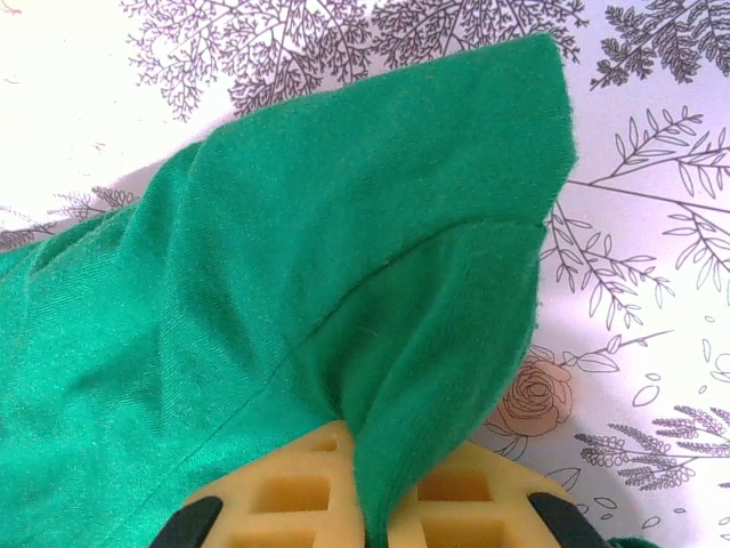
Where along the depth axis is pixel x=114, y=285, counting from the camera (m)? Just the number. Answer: 0.130
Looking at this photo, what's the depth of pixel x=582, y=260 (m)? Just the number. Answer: 0.131
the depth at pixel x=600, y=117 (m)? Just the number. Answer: 0.126
